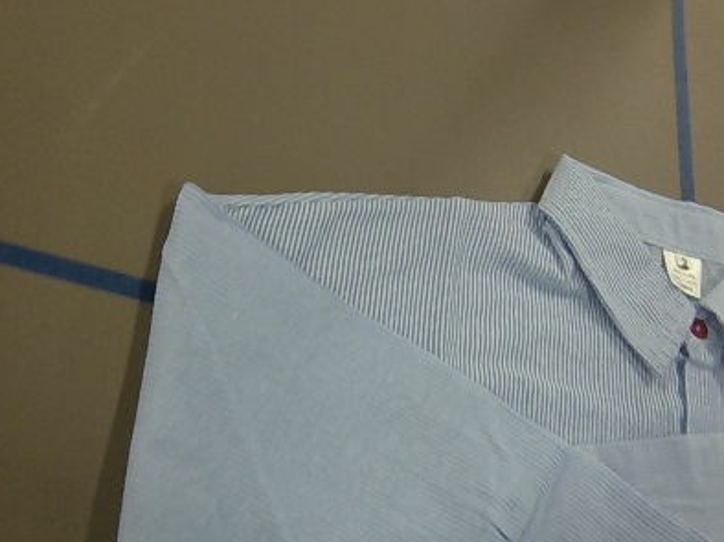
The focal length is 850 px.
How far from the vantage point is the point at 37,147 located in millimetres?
377

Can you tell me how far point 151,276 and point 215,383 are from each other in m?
0.056

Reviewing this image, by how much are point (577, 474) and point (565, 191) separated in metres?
0.158

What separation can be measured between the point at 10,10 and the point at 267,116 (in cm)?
12.6

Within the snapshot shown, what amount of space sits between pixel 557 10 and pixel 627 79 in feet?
0.199

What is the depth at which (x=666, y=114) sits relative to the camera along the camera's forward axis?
532 millimetres

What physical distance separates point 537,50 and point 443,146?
0.104m

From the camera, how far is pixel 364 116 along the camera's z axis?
0.448 meters

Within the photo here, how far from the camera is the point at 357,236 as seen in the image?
1.362 feet

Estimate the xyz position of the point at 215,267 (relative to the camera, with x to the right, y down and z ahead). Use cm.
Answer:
(-6.4, -0.2, 37.6)

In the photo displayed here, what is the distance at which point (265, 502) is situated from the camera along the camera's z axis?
341 millimetres

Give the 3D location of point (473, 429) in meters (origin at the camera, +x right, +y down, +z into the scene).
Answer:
(0.050, 0.072, 0.384)

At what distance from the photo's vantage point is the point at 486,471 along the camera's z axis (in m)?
0.377

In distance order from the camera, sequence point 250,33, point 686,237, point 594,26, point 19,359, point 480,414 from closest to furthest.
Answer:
point 19,359, point 480,414, point 250,33, point 686,237, point 594,26

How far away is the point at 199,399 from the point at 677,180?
32.0 centimetres

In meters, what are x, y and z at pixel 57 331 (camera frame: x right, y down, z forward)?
(-0.123, 0.025, 0.346)

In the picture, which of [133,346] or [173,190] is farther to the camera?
[173,190]

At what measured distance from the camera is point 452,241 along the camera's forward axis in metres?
0.429

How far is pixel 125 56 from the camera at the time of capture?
1.353 feet

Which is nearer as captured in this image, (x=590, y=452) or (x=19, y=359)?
(x=19, y=359)

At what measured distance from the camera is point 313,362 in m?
0.372

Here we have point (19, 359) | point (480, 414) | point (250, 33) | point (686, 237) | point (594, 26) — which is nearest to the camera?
point (19, 359)
